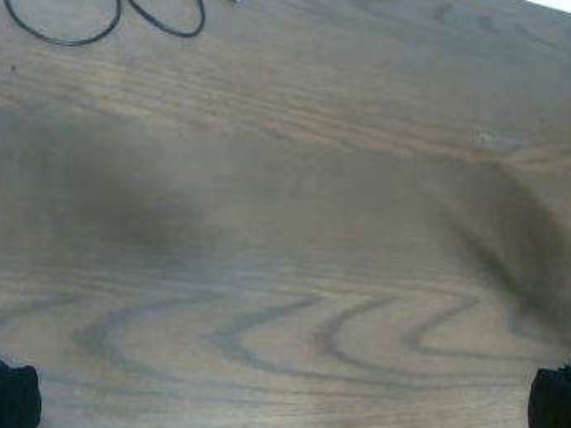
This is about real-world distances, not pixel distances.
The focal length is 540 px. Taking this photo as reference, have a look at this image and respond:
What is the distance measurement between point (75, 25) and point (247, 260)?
308 millimetres

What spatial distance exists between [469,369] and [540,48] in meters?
0.569

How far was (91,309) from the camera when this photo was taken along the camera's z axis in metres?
0.448

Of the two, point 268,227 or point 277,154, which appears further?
point 277,154

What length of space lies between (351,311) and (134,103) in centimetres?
30.3

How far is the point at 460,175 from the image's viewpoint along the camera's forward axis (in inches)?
26.28

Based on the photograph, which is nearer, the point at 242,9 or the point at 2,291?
the point at 2,291

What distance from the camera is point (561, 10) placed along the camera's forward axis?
934mm

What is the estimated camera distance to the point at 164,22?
60.5cm

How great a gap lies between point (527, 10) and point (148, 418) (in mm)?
857

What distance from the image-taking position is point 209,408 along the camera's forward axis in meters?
0.448

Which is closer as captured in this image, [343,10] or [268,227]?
[268,227]

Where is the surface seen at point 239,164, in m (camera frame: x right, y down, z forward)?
(-0.048, -0.052, 0.560)

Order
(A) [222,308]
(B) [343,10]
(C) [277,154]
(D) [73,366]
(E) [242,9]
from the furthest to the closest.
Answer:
1. (B) [343,10]
2. (E) [242,9]
3. (C) [277,154]
4. (A) [222,308]
5. (D) [73,366]

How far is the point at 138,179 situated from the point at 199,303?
13.2 cm

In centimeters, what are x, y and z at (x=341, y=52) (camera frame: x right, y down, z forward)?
(7.3, -20.9, 68.7)

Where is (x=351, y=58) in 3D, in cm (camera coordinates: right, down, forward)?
(8.5, -20.0, 68.8)

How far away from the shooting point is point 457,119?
70.9 centimetres

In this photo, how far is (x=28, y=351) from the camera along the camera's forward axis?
418 mm

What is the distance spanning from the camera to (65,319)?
0.437 metres

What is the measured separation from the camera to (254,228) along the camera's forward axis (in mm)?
534

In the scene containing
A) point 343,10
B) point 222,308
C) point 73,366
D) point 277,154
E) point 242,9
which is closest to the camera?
point 73,366

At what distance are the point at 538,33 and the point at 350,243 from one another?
57.0 centimetres
